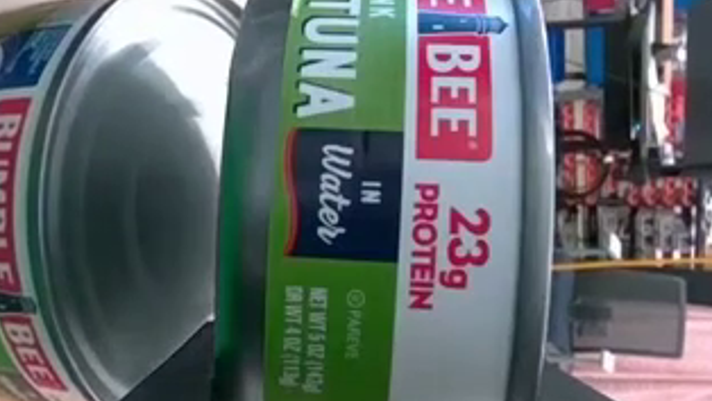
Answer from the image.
### Depth order question: does the green-labelled can near (386,241) come after the matching can near (57,193) going away from the camera?
No

### Which is farther from the spot the photo was taken from, pixel (608,157) or pixel (608,241)?
pixel (608,241)

### which one closer to camera, pixel (327,370) or pixel (645,325)?
pixel (327,370)

